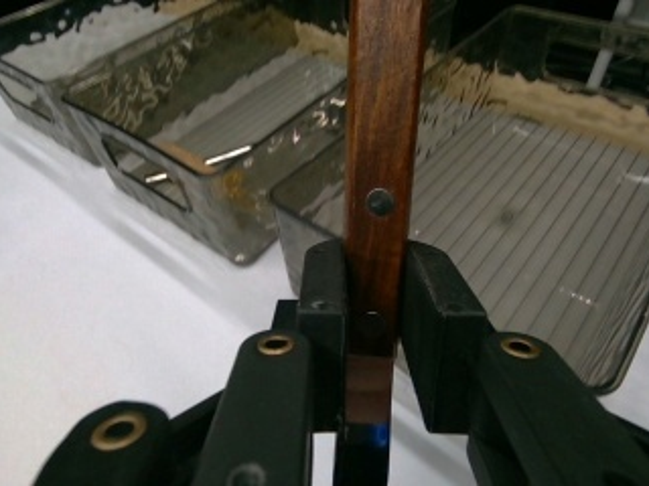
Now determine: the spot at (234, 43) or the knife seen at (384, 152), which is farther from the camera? the spot at (234, 43)
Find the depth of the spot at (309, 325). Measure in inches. 2.8 inches
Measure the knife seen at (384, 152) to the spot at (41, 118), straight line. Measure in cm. 39.0 centimeters
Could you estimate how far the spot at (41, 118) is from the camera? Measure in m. 0.369 meters
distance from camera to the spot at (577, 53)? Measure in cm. 31.1 centimeters
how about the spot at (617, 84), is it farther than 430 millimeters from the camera no
